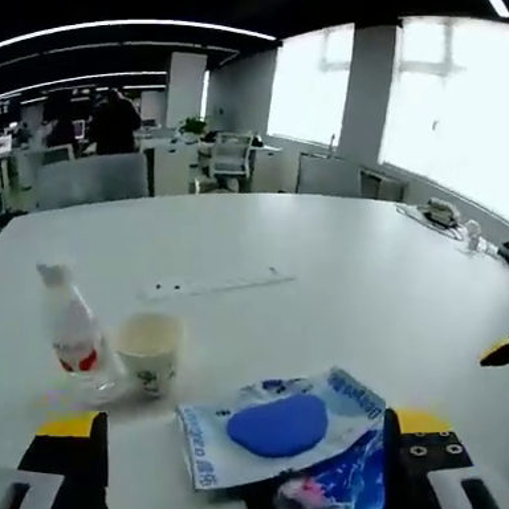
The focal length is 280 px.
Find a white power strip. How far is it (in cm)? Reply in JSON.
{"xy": [165, 288], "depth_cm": 47.4}
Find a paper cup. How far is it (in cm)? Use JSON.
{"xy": [150, 334], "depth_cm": 28.8}
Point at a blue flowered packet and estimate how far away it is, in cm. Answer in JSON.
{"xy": [220, 463], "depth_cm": 21.9}
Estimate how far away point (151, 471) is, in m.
0.22
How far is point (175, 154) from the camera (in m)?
2.79
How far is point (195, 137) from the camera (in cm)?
309.3
